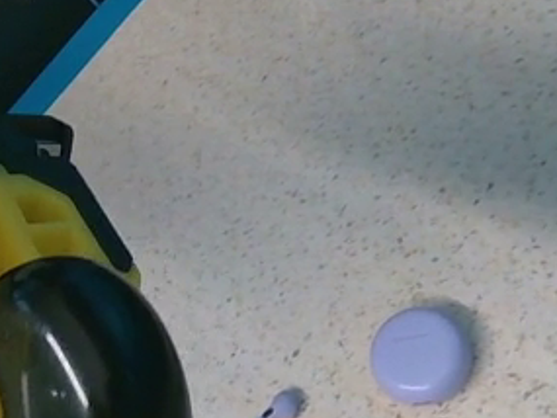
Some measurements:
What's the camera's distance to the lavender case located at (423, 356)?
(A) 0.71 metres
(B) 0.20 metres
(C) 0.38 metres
(C) 0.38 metres

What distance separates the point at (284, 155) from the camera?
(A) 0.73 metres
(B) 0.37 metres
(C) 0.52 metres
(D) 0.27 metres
(C) 0.52 metres

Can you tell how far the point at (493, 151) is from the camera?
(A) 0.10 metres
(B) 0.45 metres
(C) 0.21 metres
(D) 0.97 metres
(B) 0.45 metres

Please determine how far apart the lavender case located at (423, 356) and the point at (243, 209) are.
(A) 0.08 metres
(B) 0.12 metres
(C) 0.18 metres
(C) 0.18 metres

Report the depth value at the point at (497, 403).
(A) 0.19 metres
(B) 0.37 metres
(B) 0.37 metres

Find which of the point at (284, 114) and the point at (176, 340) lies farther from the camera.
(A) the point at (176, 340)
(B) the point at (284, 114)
(B) the point at (284, 114)

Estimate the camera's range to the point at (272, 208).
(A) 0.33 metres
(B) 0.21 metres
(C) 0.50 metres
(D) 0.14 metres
(C) 0.50 metres

